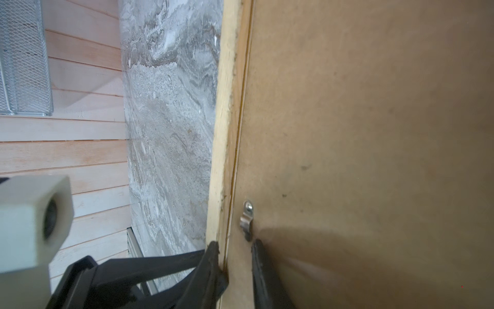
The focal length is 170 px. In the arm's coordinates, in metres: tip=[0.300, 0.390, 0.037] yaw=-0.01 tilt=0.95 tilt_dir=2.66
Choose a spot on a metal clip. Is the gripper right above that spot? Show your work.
Metal clip: at (247, 216)
Going straight down, the gripper lands at: (248, 241)
Error right in the picture ≈ -0.001 m
Error up in the picture ≈ 0.014 m
Picture right, in the arm's axes = (cos(yaw), sin(yaw)) = (cos(-0.01), sin(-0.01)) = (1.000, -0.010)
Picture up, in the arm's axes = (-sin(yaw), cos(yaw)) = (0.010, 1.000)
Move = error right × picture right + error up × picture up = -0.001 × (1.000, -0.010) + 0.014 × (0.010, 1.000) = (-0.001, 0.014) m
Goal = tip + move = (0.300, 0.390) + (-0.001, 0.014) = (0.299, 0.404) m
Distance to move = √((-0.001)² + 0.014²) = 0.014 m
Lined up (within 0.02 m)? 0.014 < 0.02, so yes
